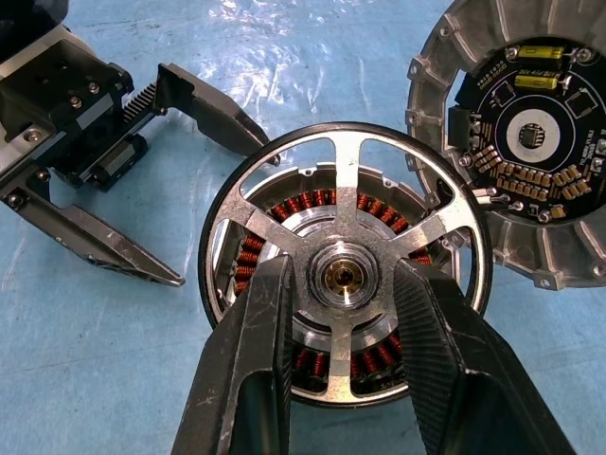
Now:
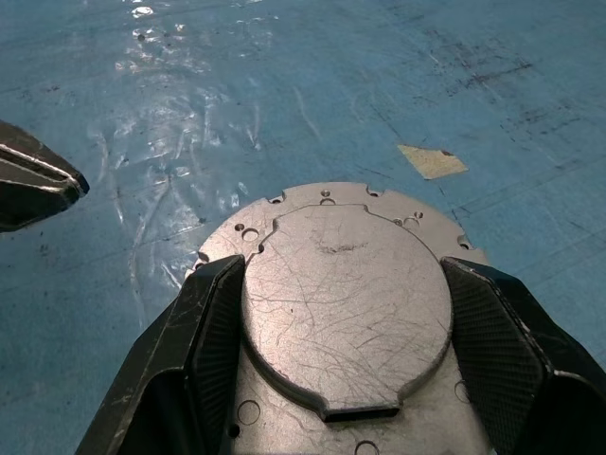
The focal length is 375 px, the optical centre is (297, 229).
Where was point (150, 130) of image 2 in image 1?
[226, 78]
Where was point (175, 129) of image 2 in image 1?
[247, 81]
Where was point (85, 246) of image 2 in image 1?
[161, 167]
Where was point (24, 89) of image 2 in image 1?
[132, 23]
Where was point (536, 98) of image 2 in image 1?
hidden
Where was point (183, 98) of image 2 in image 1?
[260, 53]
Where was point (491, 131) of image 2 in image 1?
hidden
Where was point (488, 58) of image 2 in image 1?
hidden
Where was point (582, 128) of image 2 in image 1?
out of view
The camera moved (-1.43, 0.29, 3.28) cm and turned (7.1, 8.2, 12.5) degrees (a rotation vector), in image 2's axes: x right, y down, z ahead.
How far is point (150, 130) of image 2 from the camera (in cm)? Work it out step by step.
In image 1: (226, 78)
Lens distortion: small
Without the rotation = (226, 78) rotated by (-7.1, -8.2, -12.5) degrees = (146, 149)
Shift in y = 149 - 130 = 19 px
Pixels from centre = 149 - 229 = -80 px
Depth = (focal length * move down - pixels from centre * move ahead) / shift = (375 * 0.29 - (-80) * 3.28) / 19 = (108.75 - (-262.4)) / 19 = 371.15 / 19 = 19.5 cm
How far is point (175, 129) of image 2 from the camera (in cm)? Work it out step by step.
In image 1: (247, 81)
Lens distortion: small
Without the rotation = (247, 81) rotated by (-7.1, -8.2, -12.5) degrees = (168, 148)
Shift in y = 148 - 129 = 19 px
Pixels from centre = 148 - 229 = -81 px
Depth = (focal length * move down - pixels from centre * move ahead) / shift = (375 * 0.29 - (-81) * 3.28) / 19 = (108.75 - (-265.68)) / 19 = 374.43 / 19 = 19.7 cm
